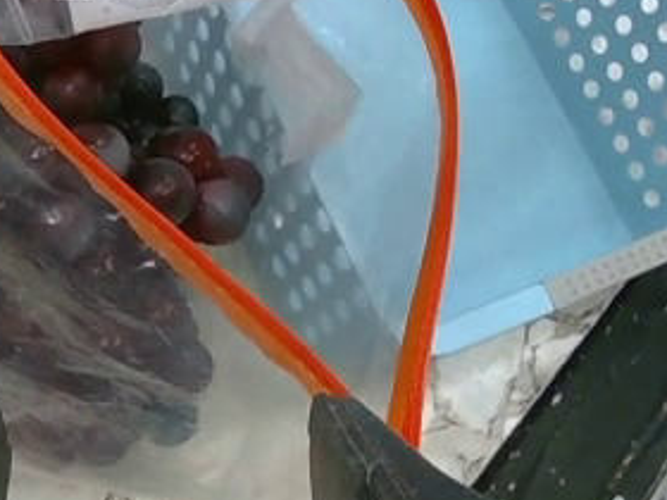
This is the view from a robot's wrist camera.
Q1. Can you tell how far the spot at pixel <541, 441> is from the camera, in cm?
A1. 41.1 cm.

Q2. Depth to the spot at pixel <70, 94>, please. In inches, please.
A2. 10.1 in.

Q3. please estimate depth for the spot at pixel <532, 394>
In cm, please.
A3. 41.8 cm.

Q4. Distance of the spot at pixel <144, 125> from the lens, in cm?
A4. 28.5 cm.

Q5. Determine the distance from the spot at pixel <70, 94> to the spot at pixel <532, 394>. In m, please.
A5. 0.251 m.

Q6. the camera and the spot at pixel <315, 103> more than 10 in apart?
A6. Yes.

